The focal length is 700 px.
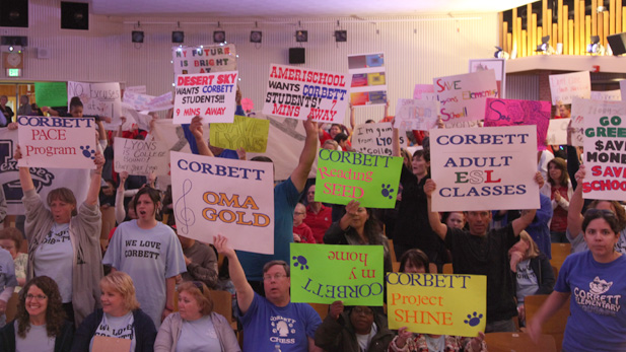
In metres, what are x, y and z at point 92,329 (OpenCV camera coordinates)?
(-1.50, 1.04, 4.78)

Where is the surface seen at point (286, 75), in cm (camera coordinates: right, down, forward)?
(-20, -76, 532)

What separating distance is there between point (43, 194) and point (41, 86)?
445 centimetres

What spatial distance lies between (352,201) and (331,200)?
0.46ft

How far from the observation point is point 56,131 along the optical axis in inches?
219

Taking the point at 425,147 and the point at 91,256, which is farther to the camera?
the point at 425,147

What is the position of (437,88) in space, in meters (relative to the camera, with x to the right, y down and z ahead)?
(1.51, -1.06, 8.49)

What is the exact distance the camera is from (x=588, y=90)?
11.0m

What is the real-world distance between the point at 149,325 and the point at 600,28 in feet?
46.3

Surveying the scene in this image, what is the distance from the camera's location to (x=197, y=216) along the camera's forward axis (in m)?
4.26

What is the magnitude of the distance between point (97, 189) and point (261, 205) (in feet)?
5.32

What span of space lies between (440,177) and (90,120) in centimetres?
280

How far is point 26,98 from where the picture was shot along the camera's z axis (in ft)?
50.6

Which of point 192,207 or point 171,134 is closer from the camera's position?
point 192,207

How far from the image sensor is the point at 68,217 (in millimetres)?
5301

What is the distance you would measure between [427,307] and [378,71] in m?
7.66

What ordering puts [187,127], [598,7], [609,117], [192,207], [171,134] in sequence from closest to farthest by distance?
[192,207] < [609,117] < [187,127] < [171,134] < [598,7]

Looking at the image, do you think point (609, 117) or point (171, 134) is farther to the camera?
point (171, 134)

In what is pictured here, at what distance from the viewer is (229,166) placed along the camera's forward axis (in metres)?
4.26

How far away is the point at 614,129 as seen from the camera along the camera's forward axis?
16.4ft

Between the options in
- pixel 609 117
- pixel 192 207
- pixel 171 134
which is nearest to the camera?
pixel 192 207

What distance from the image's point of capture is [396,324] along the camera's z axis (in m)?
4.27

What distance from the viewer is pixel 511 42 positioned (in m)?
17.7
